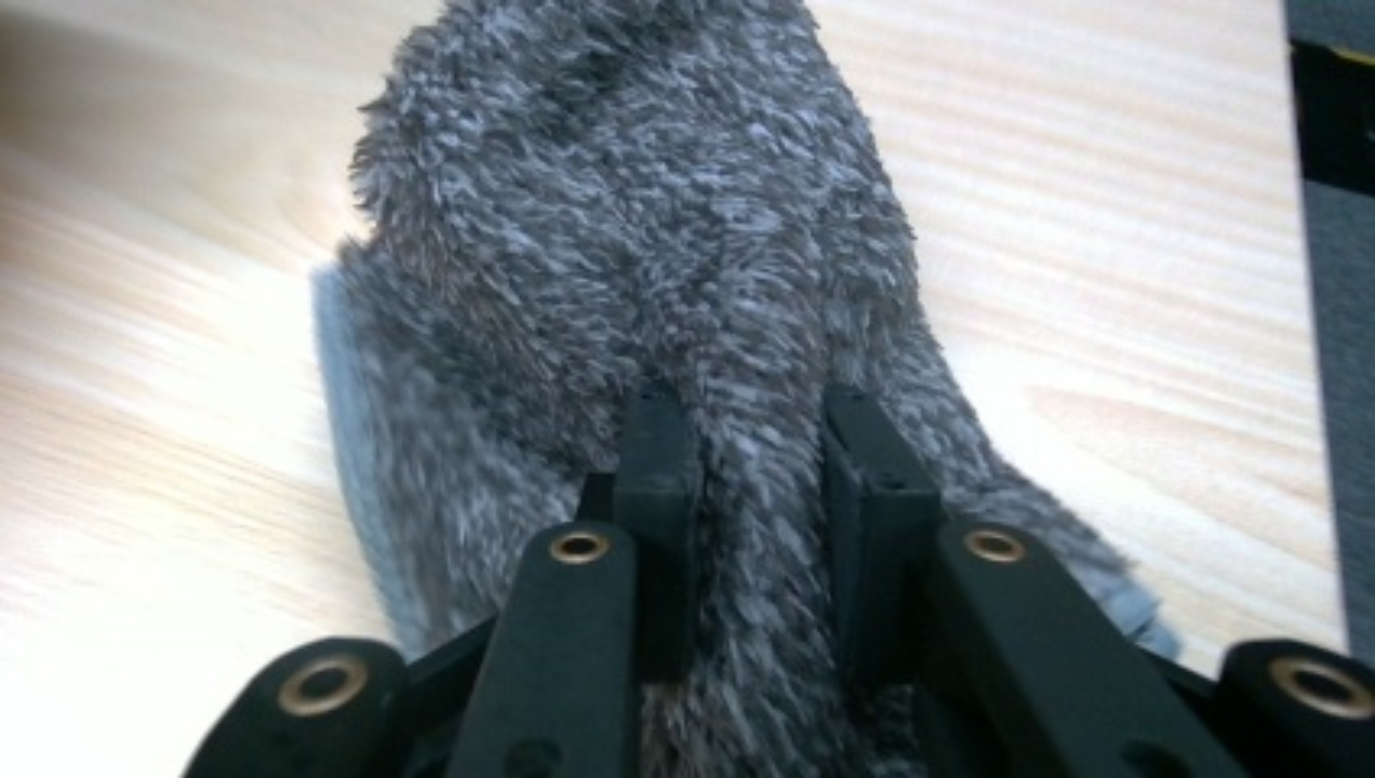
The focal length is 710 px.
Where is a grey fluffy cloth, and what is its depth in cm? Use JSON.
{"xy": [627, 192], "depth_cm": 10.2}
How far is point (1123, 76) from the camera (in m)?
0.19
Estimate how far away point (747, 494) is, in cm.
8.1
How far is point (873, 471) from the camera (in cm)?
7.6
